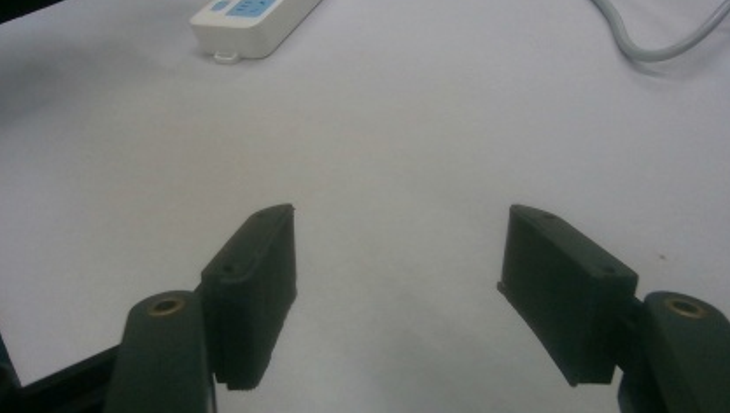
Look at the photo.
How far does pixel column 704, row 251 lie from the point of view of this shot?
167 mm.
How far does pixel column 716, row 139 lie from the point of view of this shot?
204 mm.
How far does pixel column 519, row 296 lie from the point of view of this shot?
96 mm.
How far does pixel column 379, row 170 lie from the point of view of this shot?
219 mm.
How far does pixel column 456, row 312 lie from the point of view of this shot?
164 mm.
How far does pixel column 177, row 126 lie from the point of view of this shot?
267 mm.
